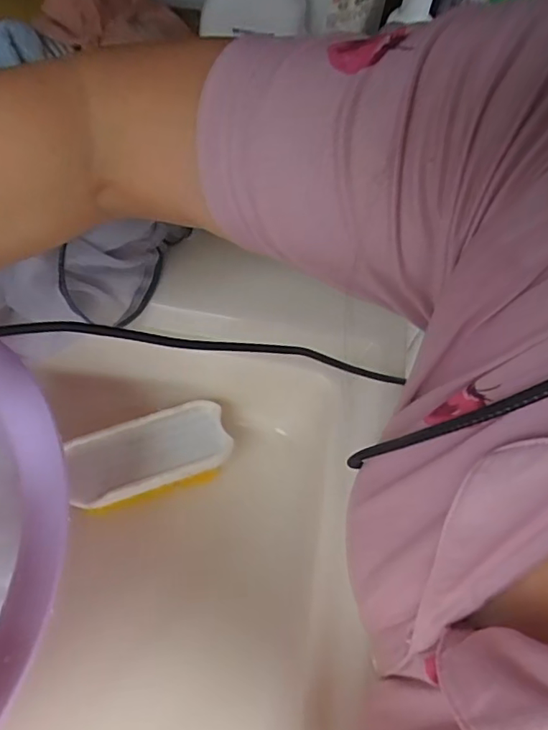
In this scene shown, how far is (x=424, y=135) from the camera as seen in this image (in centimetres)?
18.0

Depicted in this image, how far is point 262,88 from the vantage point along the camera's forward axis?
201 millimetres

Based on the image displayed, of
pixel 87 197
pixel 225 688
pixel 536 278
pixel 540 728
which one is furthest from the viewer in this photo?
pixel 225 688

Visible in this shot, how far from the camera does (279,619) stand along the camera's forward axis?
39.0 centimetres

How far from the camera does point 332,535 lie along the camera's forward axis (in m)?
0.363

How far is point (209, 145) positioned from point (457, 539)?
17.5 cm

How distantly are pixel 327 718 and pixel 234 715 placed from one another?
0.246 ft

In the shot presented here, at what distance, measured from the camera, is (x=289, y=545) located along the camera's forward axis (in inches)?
16.43

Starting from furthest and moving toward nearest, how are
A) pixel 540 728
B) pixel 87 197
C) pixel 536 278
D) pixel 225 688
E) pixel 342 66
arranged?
pixel 225 688 > pixel 87 197 > pixel 342 66 > pixel 536 278 > pixel 540 728

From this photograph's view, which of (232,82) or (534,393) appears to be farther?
(232,82)

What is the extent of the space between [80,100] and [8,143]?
0.034 metres

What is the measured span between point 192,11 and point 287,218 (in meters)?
0.477

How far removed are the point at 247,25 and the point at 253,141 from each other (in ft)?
0.909

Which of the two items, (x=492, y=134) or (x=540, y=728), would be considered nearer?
(x=540, y=728)

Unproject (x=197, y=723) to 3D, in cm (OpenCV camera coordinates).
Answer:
(-5.1, 23.9, 35.4)

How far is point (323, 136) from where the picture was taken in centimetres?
19.5

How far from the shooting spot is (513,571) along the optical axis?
0.625 feet

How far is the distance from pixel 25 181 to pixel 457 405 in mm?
197

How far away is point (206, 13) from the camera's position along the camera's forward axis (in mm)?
396

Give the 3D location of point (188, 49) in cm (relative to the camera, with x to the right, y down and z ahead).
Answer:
(-3.6, -13.2, 22.3)

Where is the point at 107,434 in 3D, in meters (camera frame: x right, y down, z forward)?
(-0.131, 0.055, 0.417)

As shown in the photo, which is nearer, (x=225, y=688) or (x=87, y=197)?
(x=87, y=197)

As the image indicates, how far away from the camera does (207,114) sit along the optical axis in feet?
0.670
